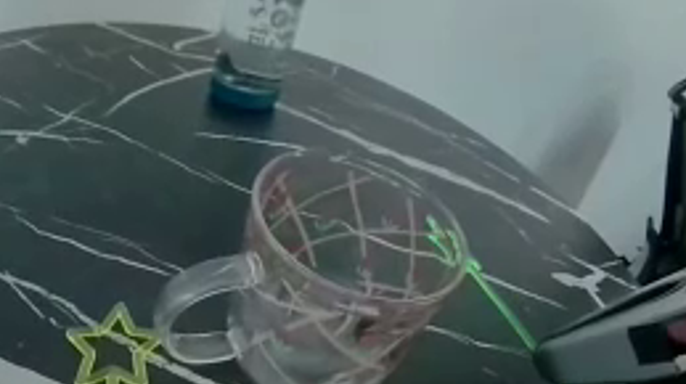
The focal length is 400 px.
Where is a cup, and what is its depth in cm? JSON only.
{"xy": [350, 258], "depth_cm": 22.7}
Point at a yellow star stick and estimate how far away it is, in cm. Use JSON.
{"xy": [120, 329], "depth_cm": 16.7}
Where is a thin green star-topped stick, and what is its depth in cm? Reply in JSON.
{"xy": [443, 239], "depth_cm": 18.2}
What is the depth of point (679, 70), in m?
1.096
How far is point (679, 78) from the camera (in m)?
1.117
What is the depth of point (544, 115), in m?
1.032
